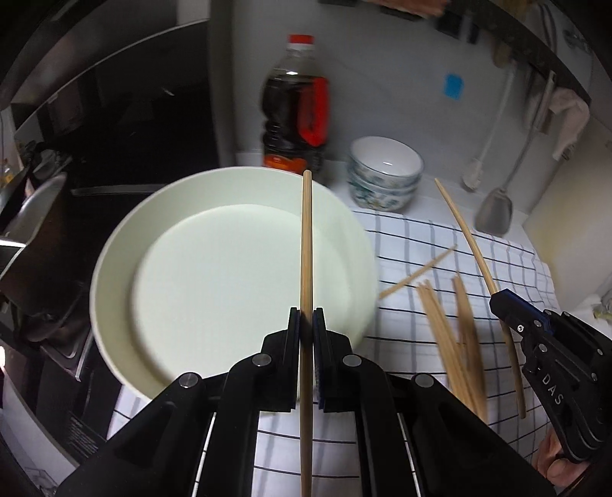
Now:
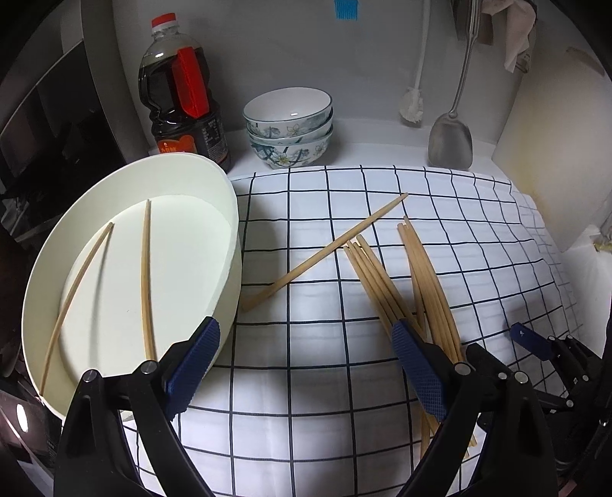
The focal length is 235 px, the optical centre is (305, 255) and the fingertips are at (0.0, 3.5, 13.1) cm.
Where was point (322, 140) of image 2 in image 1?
[409, 195]
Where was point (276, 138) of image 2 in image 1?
[377, 185]
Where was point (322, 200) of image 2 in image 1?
[401, 245]
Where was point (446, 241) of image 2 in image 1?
[482, 294]
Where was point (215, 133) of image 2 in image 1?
[320, 162]
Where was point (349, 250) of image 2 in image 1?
[419, 290]
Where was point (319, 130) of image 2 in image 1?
[410, 188]
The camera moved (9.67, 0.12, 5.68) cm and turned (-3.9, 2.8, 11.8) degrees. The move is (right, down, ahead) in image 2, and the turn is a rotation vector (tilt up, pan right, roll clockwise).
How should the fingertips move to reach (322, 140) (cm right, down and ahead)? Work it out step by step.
Match in image 1: (409, 195)
Lens distortion: too large to triangulate
Depth: about 26.9 cm
Right of the camera: about 2.1 cm
Down from the camera: about -14.4 cm
Offset = (right, down, depth) - fingertips = (2.1, -14.4, 26.9) - (0.0, 3.5, 13.1) = (2.1, -17.9, 13.8) cm
Between the fingers? no
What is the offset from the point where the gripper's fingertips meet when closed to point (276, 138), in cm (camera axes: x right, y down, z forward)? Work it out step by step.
Match in image 1: (377, 185)
Lens distortion: too large to triangulate
Depth: about 25.2 cm
Right of the camera: about -3.5 cm
Down from the camera: about -13.9 cm
Offset = (right, down, depth) - fingertips = (-3.5, -13.9, 25.2) - (0.0, 3.5, 13.1) = (-3.5, -17.4, 12.1) cm
Between the fingers? no
